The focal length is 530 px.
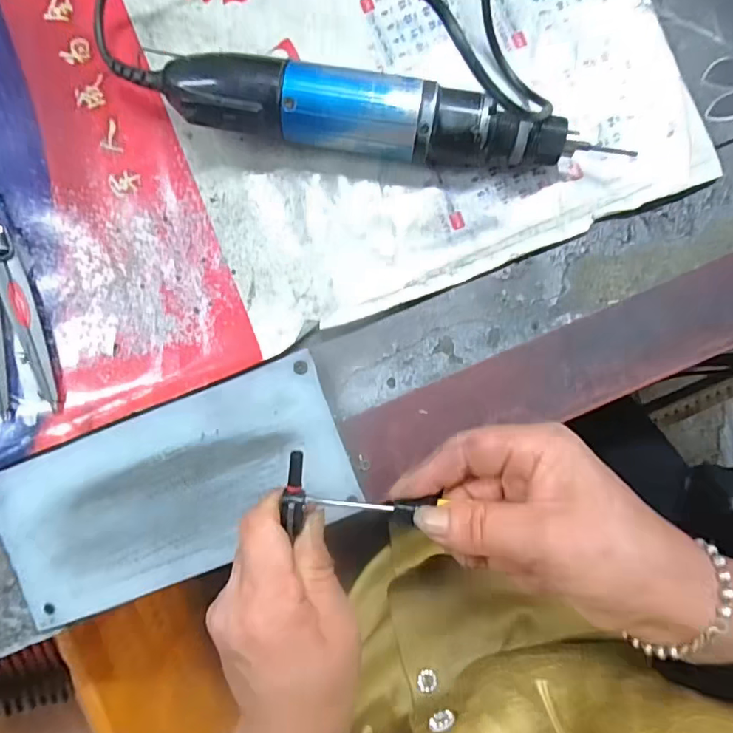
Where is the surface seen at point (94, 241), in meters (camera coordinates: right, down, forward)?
(-0.157, -0.072, 0.304)

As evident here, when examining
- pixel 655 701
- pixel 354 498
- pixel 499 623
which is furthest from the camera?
pixel 499 623

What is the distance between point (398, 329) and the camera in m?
0.299

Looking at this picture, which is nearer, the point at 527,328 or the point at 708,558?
the point at 708,558

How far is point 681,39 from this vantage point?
0.980 ft

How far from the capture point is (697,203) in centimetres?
29.7

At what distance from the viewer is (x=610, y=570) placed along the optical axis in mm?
201

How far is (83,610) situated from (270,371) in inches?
6.62

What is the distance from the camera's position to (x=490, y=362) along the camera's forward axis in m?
0.296

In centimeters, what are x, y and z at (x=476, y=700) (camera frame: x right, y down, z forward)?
(5.1, 15.4, 24.3)

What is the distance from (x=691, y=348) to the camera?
292 mm

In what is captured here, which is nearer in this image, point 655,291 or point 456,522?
point 456,522

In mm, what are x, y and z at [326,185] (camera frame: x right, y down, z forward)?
(-23, -105, 304)

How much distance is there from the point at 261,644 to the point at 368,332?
6.44 inches

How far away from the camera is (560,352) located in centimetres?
29.5

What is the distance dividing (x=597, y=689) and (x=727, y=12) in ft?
1.195

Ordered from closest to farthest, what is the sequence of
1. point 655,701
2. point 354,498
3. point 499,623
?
point 655,701 < point 354,498 < point 499,623

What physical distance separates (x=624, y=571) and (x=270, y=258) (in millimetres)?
230

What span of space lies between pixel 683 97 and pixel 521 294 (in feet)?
0.461

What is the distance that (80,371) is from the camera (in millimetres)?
302

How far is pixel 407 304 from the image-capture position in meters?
0.297

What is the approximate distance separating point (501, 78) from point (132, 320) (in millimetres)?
248
